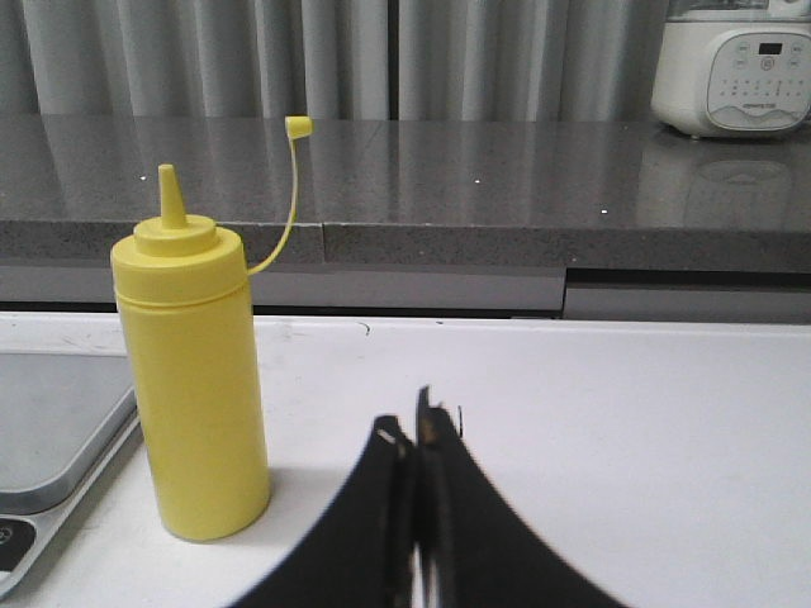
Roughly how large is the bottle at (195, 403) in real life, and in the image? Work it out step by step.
Real size ≈ 20.3 cm
Edge pixels: (167, 165), (212, 539)
Apparent size = √((212 − 167)² + (539 − 165)²) = 377 px
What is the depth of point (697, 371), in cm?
52.1
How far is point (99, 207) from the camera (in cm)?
62.0
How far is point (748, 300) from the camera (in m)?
0.592
